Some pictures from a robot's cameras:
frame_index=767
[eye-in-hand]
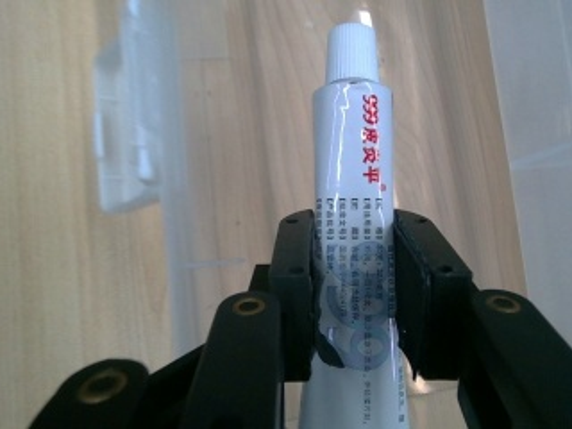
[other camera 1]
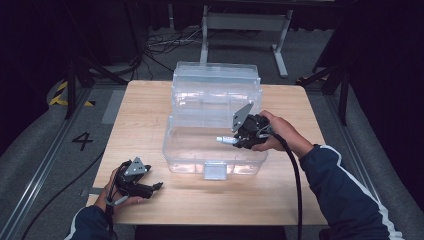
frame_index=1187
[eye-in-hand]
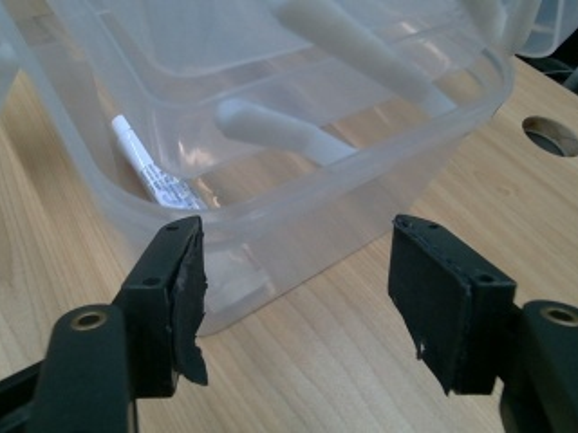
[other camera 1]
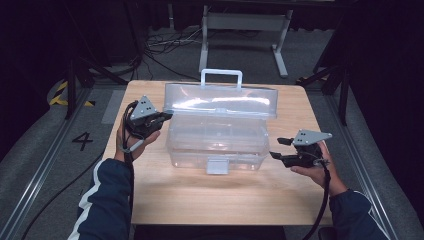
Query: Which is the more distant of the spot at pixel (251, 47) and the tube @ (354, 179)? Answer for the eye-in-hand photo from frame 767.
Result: The spot at pixel (251, 47).
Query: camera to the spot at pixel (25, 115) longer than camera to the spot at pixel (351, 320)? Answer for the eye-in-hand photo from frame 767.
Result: Yes.
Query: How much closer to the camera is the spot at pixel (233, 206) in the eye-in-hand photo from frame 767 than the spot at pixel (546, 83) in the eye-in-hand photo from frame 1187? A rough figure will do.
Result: 6 in.
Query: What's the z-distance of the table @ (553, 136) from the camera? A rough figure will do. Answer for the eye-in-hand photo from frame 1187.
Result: 14 in.
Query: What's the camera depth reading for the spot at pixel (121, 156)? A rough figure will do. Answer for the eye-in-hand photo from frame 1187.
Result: 9 in.
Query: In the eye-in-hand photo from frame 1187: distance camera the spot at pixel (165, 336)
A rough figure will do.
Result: 3 in.
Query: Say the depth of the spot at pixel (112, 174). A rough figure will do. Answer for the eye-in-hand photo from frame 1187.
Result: 9 in.
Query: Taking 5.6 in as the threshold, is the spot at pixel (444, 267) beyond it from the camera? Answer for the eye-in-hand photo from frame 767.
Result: No.
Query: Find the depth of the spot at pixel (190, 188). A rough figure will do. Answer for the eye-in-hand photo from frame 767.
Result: 9 in.
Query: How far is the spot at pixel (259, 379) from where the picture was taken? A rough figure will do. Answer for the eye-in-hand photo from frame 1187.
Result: 7 in.
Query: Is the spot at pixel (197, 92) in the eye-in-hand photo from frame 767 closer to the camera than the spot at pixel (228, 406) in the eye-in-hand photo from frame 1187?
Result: No.
